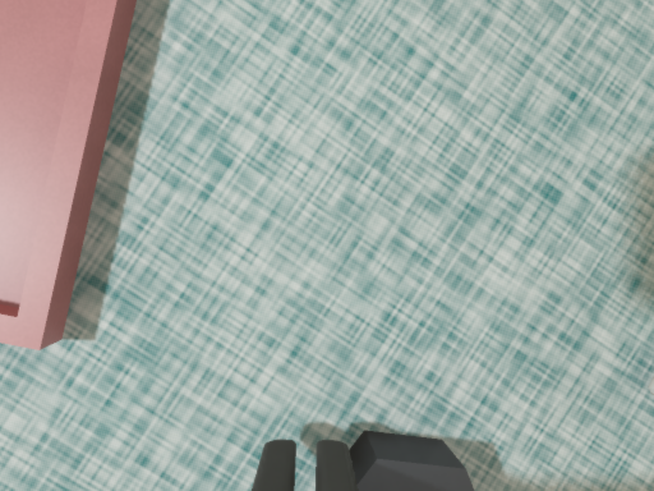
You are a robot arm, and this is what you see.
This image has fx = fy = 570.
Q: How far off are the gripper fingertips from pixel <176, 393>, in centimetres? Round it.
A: 3 centimetres
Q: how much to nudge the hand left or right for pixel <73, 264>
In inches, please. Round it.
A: 2 inches to the left
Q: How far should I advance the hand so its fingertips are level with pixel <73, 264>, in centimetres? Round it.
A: 2 centimetres
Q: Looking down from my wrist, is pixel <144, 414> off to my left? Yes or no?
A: yes
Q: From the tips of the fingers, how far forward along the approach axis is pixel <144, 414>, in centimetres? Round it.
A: 1 centimetre
